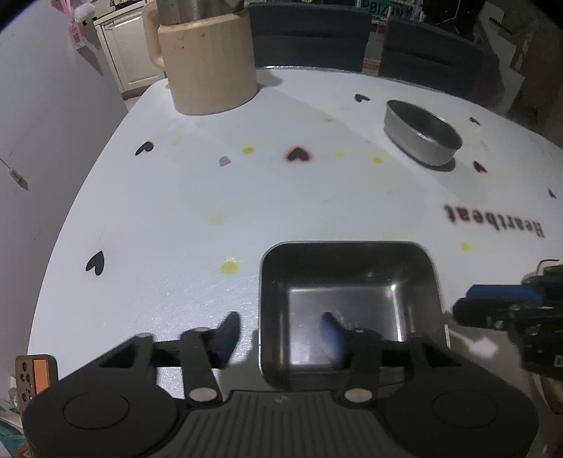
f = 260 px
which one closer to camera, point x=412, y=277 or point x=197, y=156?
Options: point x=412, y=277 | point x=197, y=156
point x=412, y=277
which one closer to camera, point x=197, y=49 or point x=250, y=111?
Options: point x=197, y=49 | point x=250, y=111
point x=197, y=49
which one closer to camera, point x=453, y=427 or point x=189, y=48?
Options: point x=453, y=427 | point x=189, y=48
point x=453, y=427
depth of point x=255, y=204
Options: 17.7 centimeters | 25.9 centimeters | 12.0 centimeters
25.9 centimeters
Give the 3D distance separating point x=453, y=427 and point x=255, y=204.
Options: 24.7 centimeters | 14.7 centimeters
24.7 centimeters
